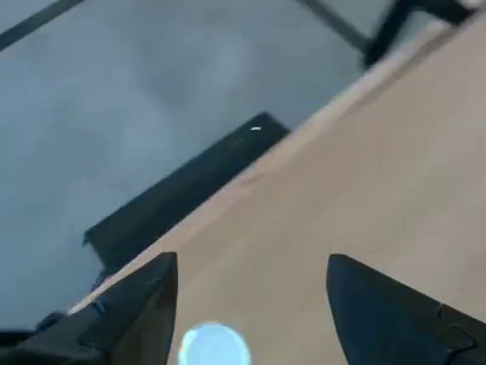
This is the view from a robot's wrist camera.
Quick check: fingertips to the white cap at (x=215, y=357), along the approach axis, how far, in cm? About 2.5 cm along the axis.
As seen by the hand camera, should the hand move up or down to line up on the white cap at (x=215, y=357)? Move down in the image.
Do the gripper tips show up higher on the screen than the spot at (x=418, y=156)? No.
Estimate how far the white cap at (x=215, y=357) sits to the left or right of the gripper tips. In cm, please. Just about 1.4 cm left.
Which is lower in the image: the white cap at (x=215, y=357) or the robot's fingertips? The white cap at (x=215, y=357) is lower in the image.
